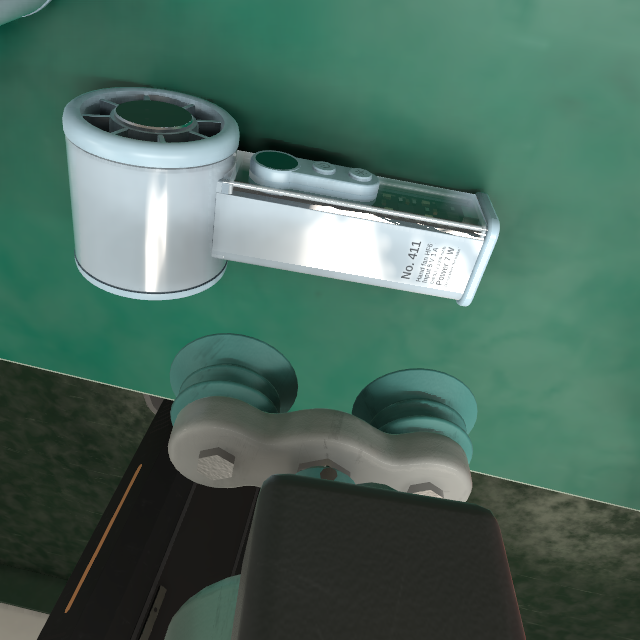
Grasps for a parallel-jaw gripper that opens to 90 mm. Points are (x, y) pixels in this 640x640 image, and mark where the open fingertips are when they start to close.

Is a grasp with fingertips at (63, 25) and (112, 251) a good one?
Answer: No

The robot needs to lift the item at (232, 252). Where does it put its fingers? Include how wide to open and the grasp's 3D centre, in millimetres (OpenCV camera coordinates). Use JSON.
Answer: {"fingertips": [[209, 85], [230, 295]], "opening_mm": 87, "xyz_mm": [-38, -46, 229]}

